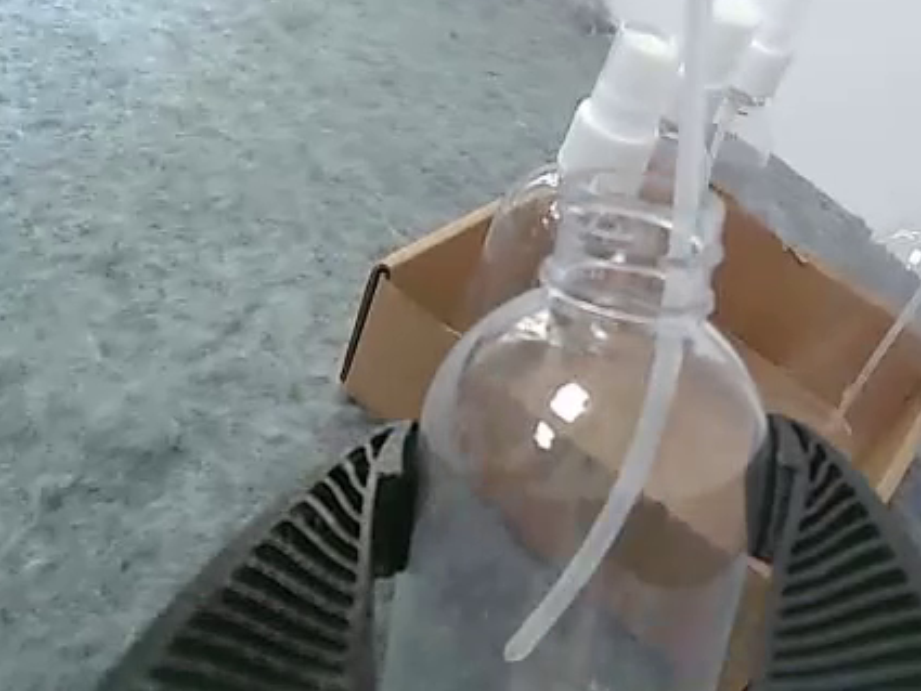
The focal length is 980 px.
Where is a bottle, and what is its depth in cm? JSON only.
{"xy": [534, 406], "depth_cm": 12.0}
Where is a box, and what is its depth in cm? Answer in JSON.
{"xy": [417, 282], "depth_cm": 29.1}
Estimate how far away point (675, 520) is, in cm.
11.7
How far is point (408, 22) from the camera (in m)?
0.51
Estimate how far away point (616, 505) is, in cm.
11.5
